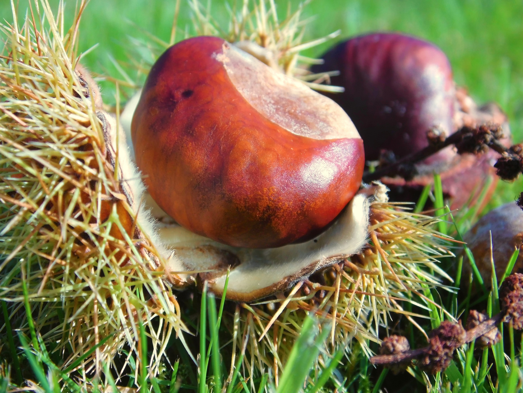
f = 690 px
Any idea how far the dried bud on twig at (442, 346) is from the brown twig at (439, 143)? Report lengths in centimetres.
3.3 centimetres
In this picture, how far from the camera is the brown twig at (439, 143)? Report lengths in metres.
0.105 metres
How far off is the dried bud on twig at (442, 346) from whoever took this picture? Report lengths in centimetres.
8.6 centimetres
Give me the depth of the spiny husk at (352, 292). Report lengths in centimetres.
9.1 centimetres
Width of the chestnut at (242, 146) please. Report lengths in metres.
0.031 metres
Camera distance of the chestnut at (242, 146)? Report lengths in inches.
3.5 inches
